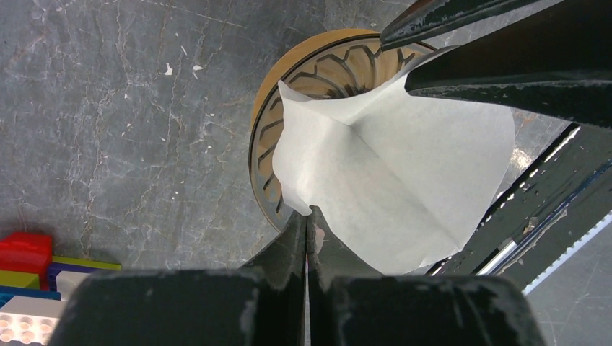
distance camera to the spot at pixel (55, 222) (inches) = 12.5
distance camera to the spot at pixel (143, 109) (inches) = 11.1
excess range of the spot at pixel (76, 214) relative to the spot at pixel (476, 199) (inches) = 7.0
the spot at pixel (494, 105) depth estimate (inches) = 4.8
